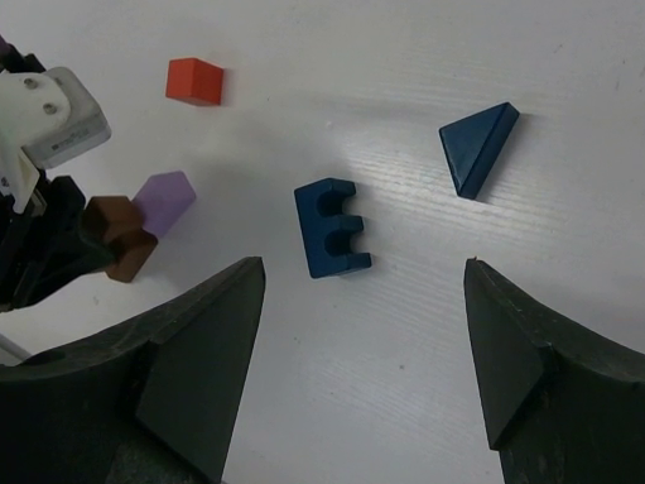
In a coordinate system for this image where y increases upward, would the blue block at (328, 229) get a higher y value than the blue triangle at (475, 139)?
Answer:
no
If the photo were rotated 180 degrees, which side of the blue triangle at (475, 139) would the pale purple block at (165, 196) be on, left or right?
Answer:
right
If the photo were rotated a quarter turn clockwise, would the blue triangle at (475, 139) end up nearer the top or bottom?
Answer:
bottom
